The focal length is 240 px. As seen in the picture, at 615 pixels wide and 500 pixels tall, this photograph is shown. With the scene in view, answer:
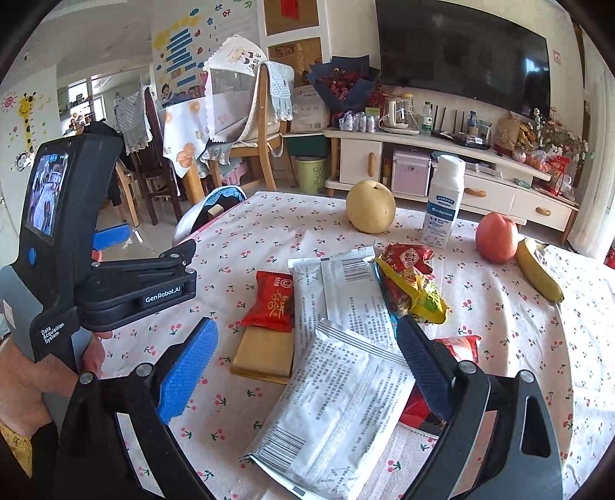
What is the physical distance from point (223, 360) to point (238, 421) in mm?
66

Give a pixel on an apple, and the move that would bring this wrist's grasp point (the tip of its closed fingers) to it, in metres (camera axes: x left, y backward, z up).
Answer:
(496, 237), offset (-0.271, -0.136, 0.062)

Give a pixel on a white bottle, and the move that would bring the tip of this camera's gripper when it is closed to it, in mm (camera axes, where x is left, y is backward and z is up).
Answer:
(442, 200), offset (-184, -157, 112)

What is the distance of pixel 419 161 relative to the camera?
1128 millimetres

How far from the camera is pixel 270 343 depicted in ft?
0.70

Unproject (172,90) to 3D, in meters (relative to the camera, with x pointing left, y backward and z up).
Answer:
(1.449, -1.736, 1.742)

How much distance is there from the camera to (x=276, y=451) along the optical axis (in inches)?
4.65

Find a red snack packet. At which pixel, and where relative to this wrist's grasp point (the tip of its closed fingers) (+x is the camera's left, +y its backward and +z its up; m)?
(271, 308), offset (0.040, -0.108, -0.018)

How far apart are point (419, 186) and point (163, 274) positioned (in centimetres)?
135.9

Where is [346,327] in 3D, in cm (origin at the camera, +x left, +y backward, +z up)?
(-3.3, -19.8, -6.3)

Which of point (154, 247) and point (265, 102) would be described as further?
point (154, 247)

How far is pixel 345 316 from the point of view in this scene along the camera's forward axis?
0.21 metres

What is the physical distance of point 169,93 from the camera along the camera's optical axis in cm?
176.6

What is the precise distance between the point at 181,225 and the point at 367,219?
0.36 metres

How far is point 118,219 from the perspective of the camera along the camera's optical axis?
5.736 ft

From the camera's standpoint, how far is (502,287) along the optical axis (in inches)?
9.64

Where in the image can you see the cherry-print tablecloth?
(519,327)

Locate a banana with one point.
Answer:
(538, 275)

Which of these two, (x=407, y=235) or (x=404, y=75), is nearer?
(x=407, y=235)

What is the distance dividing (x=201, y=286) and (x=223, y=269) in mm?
41

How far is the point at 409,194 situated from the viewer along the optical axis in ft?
4.14

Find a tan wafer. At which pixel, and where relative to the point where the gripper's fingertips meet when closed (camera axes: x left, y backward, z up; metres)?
[263, 352], offset (0.044, -0.077, -0.055)

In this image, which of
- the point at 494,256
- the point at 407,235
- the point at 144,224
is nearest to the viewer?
the point at 494,256
